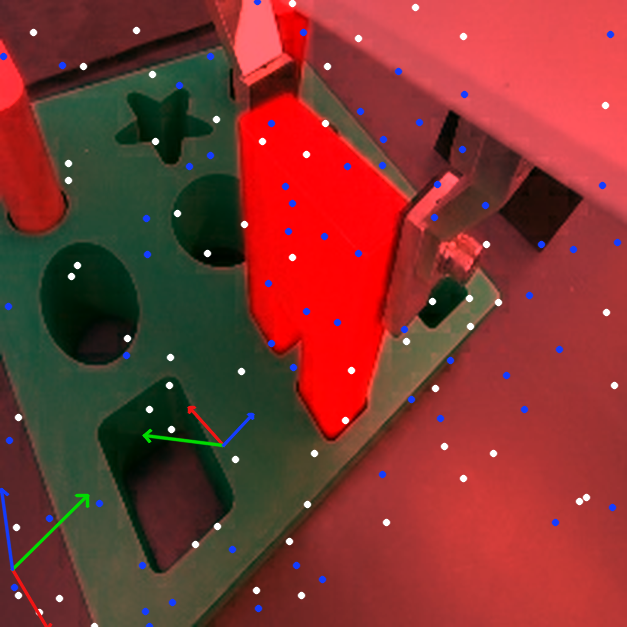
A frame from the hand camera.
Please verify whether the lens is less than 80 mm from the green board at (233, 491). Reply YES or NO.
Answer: NO
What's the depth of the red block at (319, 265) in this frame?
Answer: Its depth is about 126 mm.
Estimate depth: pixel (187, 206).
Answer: 225 mm or so.
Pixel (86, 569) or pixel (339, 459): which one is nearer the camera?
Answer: It's pixel (86, 569).
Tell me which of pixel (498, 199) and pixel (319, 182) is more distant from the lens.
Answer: My answer is pixel (319, 182).
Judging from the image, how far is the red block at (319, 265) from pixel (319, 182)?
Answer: approx 20 mm
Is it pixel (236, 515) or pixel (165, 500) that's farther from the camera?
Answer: Pixel (165, 500), by depth.
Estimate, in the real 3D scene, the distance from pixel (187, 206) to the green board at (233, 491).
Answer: I'd say 129 mm.
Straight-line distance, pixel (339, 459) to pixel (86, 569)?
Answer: 104 mm
